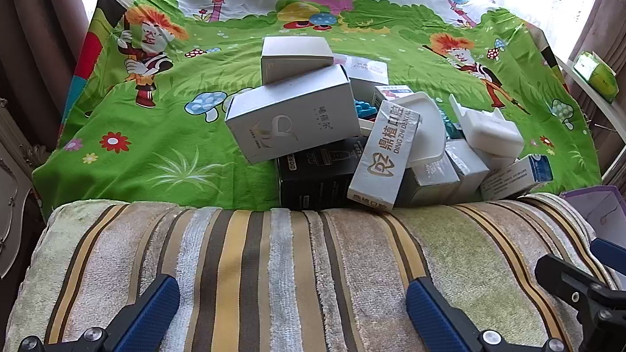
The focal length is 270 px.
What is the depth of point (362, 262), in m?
0.116
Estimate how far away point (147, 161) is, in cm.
22.4
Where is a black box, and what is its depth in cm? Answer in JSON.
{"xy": [313, 177], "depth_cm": 18.3}
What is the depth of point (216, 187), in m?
0.220
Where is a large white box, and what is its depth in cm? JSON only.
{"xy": [306, 111], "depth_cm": 16.5}
